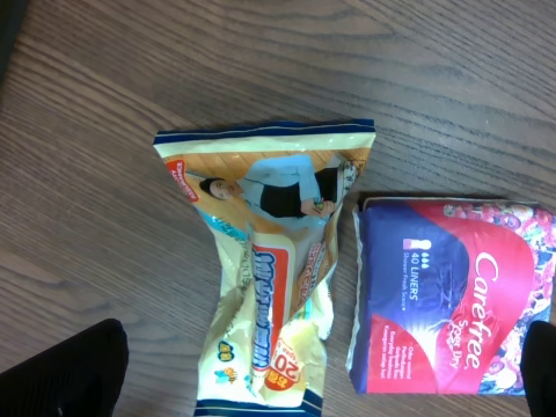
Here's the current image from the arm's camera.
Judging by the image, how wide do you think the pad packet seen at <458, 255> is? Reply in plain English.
The pad packet seen at <458, 255> has a width of 12.0 centimetres.
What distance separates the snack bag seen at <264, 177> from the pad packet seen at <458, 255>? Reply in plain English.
The straight-line distance between the snack bag seen at <264, 177> and the pad packet seen at <458, 255> is 12.5 centimetres.
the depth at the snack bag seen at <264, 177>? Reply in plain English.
The camera depth at the snack bag seen at <264, 177> is 21.8 centimetres.
